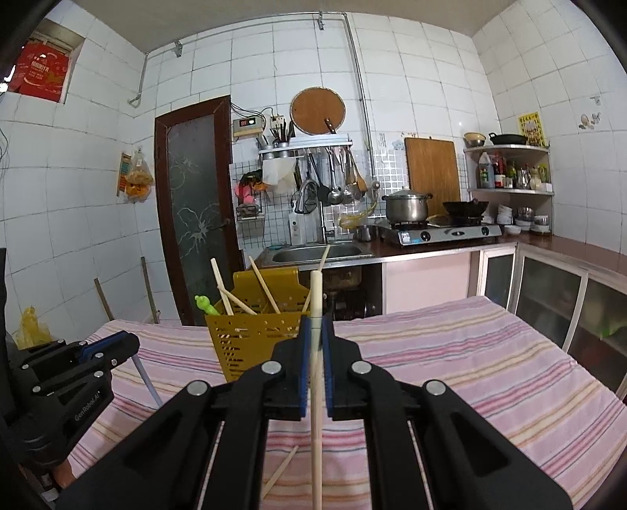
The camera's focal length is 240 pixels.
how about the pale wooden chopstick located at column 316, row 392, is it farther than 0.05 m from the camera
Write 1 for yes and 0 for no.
1
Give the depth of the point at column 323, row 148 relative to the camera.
1.448 m or so.
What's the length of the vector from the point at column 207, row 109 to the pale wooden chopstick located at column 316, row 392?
roughly 1.890 m
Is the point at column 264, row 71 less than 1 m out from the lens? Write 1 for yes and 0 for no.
0
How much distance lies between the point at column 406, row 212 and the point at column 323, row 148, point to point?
Roughly 0.681 m.
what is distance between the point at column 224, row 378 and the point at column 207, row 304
It's about 0.144 m.
